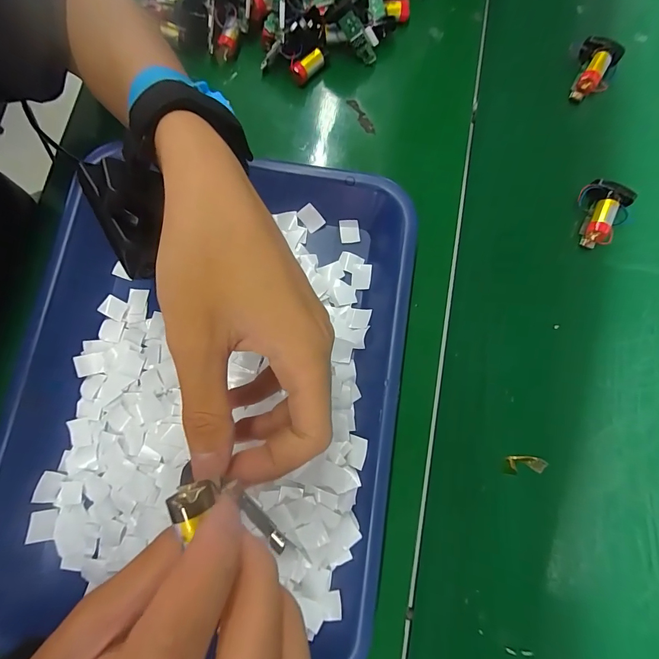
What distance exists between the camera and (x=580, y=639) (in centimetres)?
24.7

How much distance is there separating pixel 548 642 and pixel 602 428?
14.9 cm

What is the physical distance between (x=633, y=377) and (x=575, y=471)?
86mm

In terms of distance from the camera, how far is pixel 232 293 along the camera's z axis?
0.15m

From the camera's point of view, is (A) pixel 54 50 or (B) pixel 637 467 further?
(B) pixel 637 467

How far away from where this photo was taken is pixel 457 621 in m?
0.25

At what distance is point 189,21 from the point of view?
12.12 inches

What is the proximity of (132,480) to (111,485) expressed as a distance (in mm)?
14

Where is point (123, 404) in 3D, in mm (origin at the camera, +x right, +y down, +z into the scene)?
(-147, 54, 264)

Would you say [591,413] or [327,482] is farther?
[591,413]

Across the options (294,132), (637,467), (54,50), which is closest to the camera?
(54,50)

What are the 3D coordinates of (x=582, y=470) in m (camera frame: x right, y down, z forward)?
(0.184, 0.102, 0.267)

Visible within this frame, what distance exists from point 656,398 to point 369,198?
262 millimetres

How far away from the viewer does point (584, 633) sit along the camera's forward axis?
248 millimetres

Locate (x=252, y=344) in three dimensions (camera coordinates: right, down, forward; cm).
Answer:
(-3.1, 0.6, 14.9)

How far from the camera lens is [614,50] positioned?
0.31m

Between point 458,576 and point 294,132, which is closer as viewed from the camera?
point 458,576

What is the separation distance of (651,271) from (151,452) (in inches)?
15.88

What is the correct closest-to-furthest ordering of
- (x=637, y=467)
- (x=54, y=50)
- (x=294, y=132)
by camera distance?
1. (x=54, y=50)
2. (x=637, y=467)
3. (x=294, y=132)

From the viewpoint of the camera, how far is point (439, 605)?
254mm

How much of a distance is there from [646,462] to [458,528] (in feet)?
0.47

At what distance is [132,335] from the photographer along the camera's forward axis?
27.7cm

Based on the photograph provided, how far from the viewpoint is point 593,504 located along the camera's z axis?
0.867 ft
